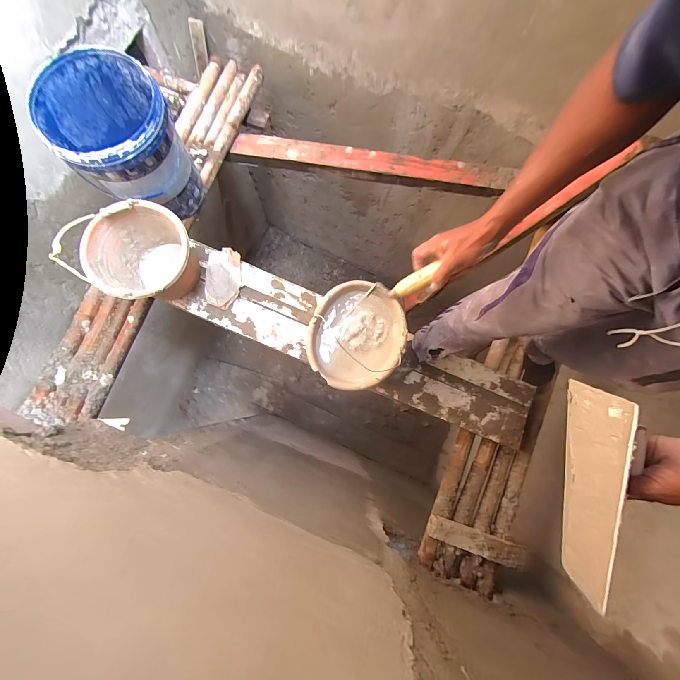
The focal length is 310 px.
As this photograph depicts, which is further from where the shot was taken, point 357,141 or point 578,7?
point 357,141

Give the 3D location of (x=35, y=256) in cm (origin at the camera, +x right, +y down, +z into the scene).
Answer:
(-100.8, -27.7, 104.1)

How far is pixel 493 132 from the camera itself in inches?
44.37

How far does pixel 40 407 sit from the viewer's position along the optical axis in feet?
3.041

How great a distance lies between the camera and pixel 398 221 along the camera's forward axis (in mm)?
1790

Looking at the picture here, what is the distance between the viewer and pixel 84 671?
300mm

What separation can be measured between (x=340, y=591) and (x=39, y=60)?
1.500 meters

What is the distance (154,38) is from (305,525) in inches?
62.93

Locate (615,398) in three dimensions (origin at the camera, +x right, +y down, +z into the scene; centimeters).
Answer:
(33.3, 7.1, 38.0)

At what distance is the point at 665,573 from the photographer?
744mm

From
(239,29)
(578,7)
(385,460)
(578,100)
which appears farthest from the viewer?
(385,460)

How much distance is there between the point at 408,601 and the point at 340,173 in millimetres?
1253

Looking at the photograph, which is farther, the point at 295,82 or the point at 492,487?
the point at 295,82

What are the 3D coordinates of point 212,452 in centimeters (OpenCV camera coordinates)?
(-39.7, 35.0, 98.0)

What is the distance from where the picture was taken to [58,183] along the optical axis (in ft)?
3.244

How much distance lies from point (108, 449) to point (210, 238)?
166.5cm

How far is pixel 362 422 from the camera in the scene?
2356 mm

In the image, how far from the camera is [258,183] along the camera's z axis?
2.008 m

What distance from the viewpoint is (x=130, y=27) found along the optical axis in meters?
0.989

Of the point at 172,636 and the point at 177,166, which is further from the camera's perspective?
the point at 177,166

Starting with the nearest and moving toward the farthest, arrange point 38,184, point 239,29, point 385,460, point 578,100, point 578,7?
point 578,100, point 578,7, point 38,184, point 239,29, point 385,460

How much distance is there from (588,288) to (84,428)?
43.06 inches

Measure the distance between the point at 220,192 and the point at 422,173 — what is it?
1309 millimetres
